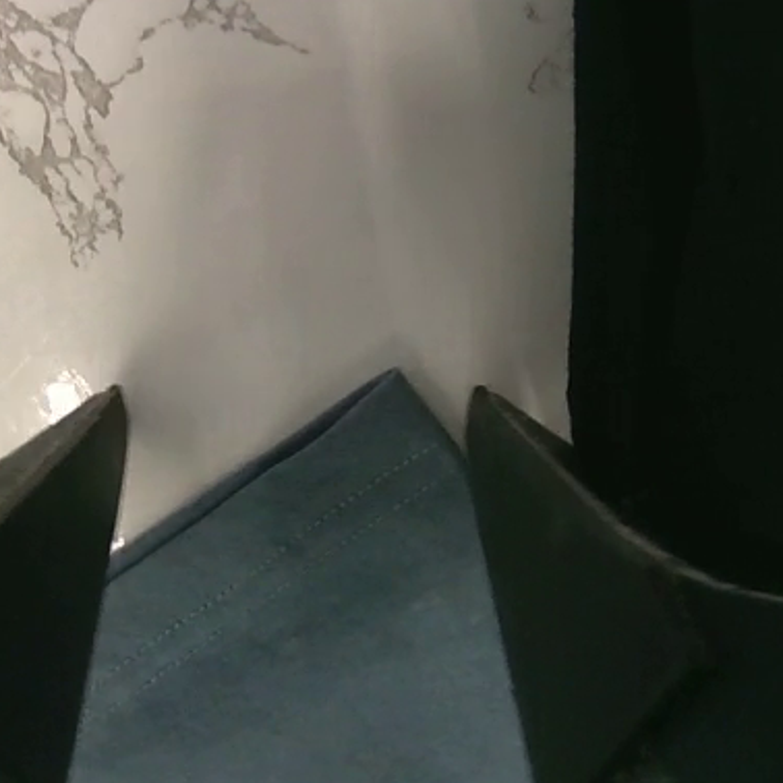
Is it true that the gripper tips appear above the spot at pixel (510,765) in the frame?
yes
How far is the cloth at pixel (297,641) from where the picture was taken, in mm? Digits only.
160
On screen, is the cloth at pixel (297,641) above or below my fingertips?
below
